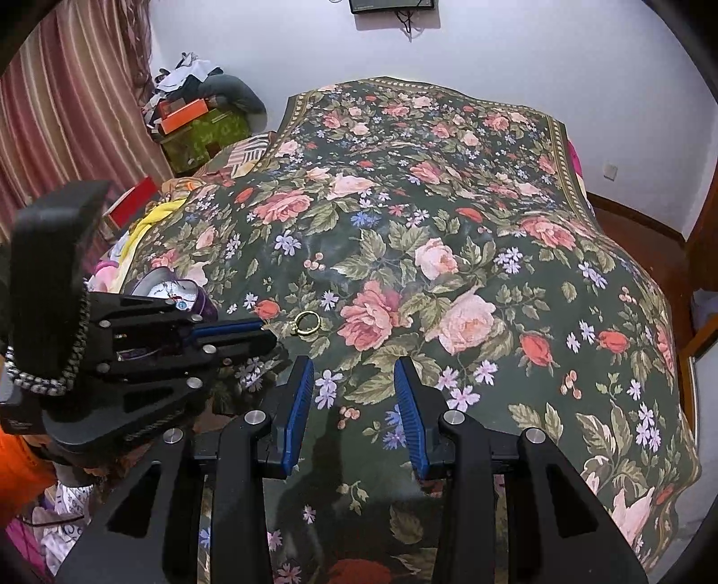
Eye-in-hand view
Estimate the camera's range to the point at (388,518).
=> From the viewpoint of this photo, the point at (388,518) is 87mm away.
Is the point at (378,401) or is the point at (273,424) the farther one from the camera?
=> Between the point at (273,424) and the point at (378,401), the one that lies farther from the camera is the point at (378,401).
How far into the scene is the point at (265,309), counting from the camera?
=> From the look of it, the point at (265,309) is 228mm from the camera.
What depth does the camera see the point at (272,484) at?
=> From where the picture was taken, the point at (272,484) is about 133mm away.
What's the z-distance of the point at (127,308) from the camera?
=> The z-distance from the camera to the point at (127,308) is 133mm.
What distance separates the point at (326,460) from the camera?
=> Measured from the camera, the point at (326,460) is 128mm away.
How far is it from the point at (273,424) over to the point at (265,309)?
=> The segment joining the point at (273,424) and the point at (265,309) has a length of 164mm.
